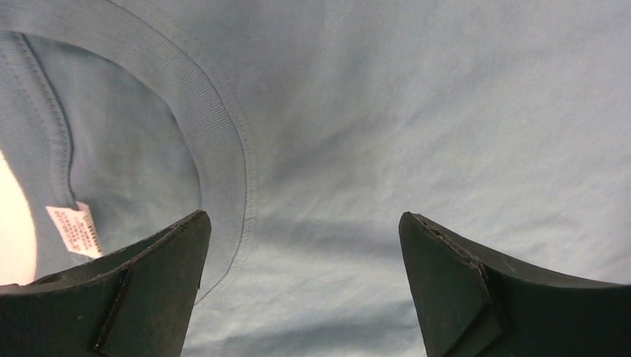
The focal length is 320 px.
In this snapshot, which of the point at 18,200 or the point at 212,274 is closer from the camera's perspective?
the point at 18,200

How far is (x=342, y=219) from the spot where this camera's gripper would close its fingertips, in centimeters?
4.8

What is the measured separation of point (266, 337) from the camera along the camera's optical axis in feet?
0.709

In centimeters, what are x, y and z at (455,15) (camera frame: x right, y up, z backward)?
(7.1, 8.3, -16.1)

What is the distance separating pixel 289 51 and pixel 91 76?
0.280 ft

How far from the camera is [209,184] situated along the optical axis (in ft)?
0.541

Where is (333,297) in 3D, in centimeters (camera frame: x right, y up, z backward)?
(1.2, -8.0, -21.6)

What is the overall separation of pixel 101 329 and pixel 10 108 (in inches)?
4.67

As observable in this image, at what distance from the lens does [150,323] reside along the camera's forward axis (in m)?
0.091

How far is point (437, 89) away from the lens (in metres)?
0.174

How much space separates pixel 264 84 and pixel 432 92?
0.298 feet

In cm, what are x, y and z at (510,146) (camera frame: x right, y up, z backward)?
(12.3, 2.1, -20.2)

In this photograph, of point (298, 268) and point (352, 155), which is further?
point (298, 268)

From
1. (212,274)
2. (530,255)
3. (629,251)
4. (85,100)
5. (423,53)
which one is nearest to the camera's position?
(85,100)

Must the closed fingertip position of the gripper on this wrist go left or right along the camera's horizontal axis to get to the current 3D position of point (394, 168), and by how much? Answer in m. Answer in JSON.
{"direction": "right", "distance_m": 0.049}

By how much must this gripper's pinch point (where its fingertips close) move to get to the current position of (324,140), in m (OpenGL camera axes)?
(0.008, 0.039, -0.021)

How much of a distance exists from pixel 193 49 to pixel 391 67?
95 mm

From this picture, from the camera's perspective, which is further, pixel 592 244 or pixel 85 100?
pixel 592 244

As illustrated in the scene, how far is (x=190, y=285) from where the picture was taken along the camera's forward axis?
12.2 cm

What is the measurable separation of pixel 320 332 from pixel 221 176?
13.6 cm

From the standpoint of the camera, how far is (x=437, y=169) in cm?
19.5

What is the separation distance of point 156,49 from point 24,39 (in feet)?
0.155

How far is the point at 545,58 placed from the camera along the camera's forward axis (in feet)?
0.601

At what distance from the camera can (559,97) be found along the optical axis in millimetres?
196

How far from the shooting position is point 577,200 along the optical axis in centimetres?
23.7

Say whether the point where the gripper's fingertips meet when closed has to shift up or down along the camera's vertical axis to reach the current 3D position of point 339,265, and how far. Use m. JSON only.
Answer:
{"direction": "down", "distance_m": 0.037}

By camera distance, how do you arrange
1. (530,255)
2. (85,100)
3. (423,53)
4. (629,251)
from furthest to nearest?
(629,251) > (530,255) > (423,53) > (85,100)
